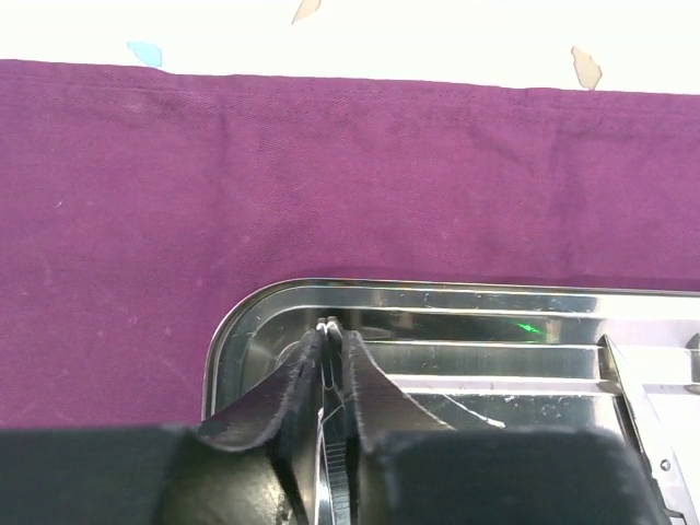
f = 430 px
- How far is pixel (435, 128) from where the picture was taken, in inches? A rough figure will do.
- 6 inches
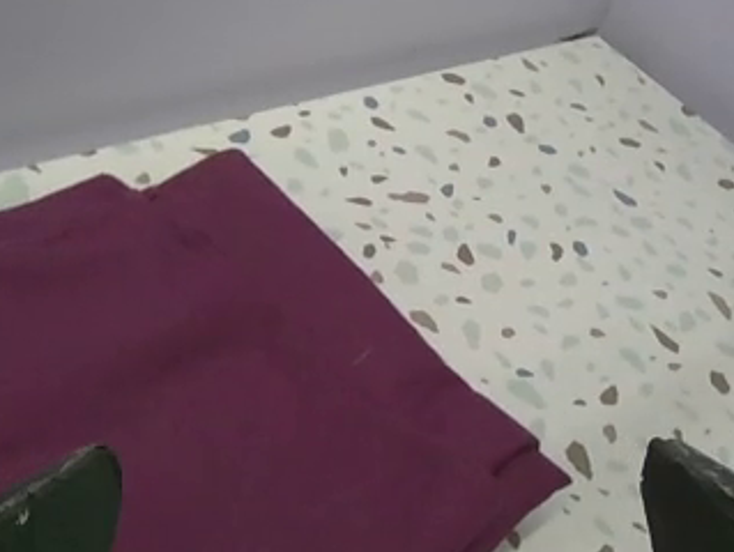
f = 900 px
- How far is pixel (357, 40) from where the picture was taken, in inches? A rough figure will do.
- 27 inches
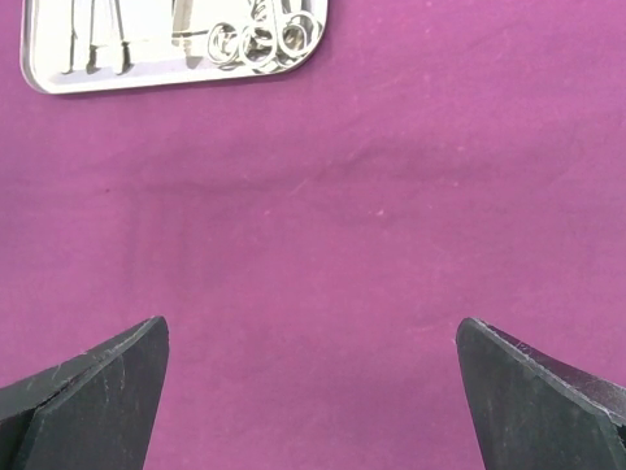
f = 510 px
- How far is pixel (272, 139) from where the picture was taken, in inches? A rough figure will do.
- 13 inches
